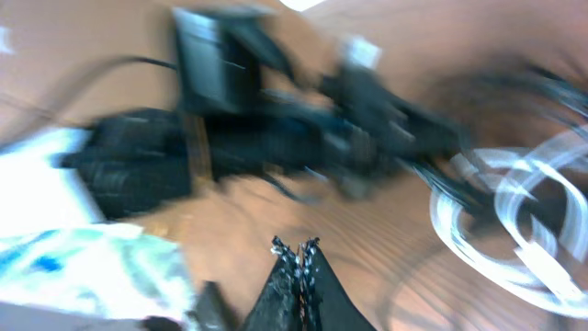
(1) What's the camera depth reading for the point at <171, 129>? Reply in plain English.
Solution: Estimated at 20.8 cm.
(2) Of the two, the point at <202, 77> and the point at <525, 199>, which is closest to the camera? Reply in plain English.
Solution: The point at <202, 77>, by the look of it.
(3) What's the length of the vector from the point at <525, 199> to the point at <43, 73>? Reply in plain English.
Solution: I get 92.5 cm.
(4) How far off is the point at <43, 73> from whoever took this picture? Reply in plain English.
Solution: Approximately 69.4 cm.
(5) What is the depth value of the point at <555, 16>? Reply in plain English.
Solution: Depth: 29.7 cm.
